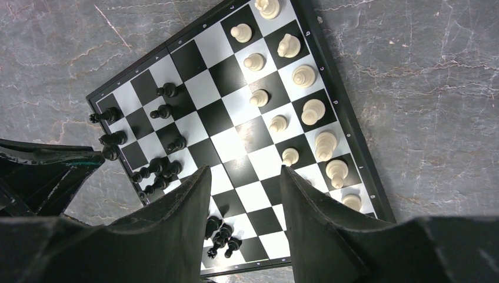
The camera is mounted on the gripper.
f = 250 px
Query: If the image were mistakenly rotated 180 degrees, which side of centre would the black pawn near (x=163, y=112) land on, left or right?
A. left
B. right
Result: B. right
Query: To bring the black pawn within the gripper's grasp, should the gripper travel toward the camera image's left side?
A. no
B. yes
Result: B. yes
